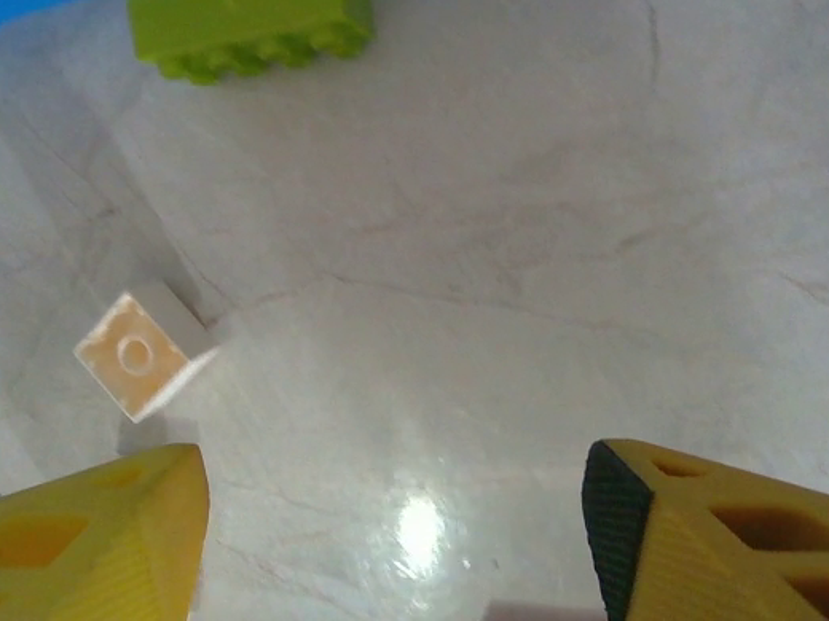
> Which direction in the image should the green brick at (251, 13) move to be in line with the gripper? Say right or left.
right
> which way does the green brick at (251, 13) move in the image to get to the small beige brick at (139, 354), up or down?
down
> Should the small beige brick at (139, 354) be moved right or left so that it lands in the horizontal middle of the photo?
right
